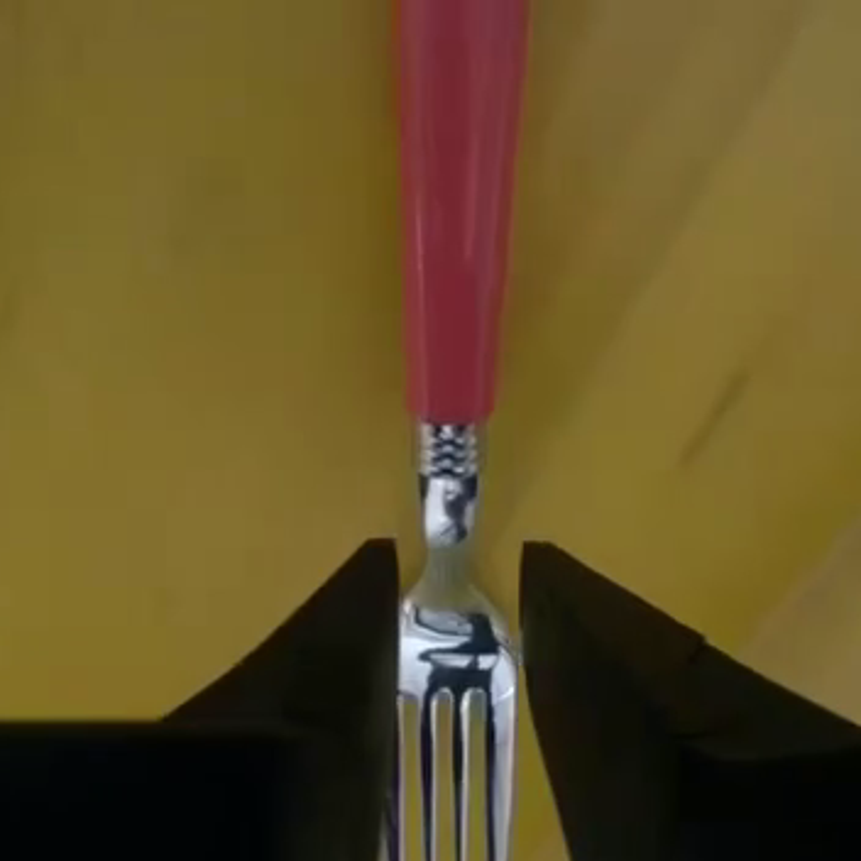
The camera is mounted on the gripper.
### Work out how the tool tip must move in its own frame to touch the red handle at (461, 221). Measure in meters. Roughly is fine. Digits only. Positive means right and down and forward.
[0.00, -0.05, 0.01]

